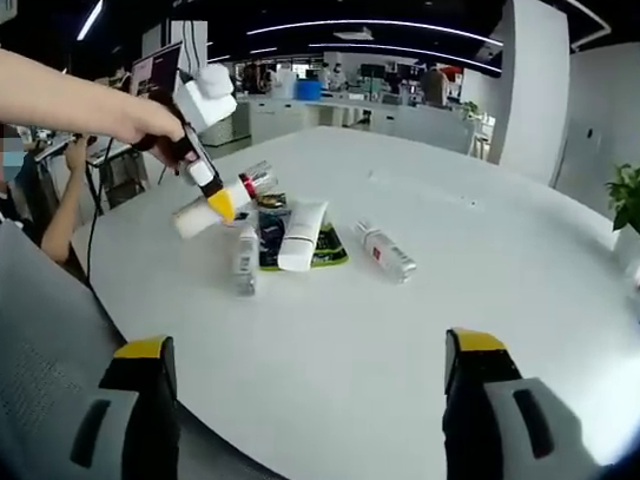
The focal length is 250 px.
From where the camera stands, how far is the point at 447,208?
0.478m

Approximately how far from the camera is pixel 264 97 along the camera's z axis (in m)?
2.794

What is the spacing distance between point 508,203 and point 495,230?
0.213 meters

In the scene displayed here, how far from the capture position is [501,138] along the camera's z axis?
1.923 meters

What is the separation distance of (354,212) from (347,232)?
70 mm

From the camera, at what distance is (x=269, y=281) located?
293 millimetres

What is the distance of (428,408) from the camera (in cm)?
16.7

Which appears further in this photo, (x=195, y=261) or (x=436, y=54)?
(x=436, y=54)

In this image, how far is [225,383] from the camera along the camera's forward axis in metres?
0.182

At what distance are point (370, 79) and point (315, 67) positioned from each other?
138.3 centimetres

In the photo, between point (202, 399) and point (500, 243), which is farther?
point (500, 243)

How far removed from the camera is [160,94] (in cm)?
49.4

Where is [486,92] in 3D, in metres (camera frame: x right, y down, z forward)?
(3.735, -3.162, 3.832)

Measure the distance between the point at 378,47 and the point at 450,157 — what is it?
523.8 centimetres

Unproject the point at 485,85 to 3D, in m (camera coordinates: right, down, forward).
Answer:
(3.723, -3.325, 3.778)

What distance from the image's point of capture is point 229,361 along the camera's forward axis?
0.202 meters

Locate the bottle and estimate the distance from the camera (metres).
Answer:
(200, 216), 0.309 metres

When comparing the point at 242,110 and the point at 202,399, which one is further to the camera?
the point at 242,110
